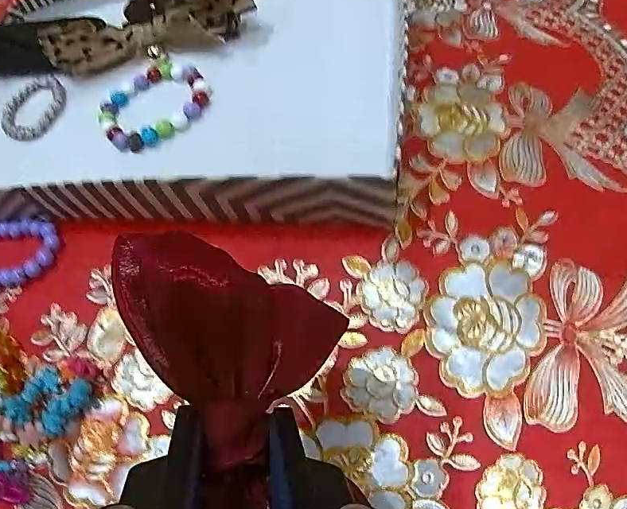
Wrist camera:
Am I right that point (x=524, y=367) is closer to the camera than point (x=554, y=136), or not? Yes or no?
yes
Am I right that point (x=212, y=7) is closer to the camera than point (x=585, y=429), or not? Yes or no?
no
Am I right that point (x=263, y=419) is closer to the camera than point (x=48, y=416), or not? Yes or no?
yes
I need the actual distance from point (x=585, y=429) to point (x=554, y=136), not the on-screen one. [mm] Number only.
140
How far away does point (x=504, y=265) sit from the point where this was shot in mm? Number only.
195
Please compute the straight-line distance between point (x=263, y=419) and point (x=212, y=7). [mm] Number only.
259
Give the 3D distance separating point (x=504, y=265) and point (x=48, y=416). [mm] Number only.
208
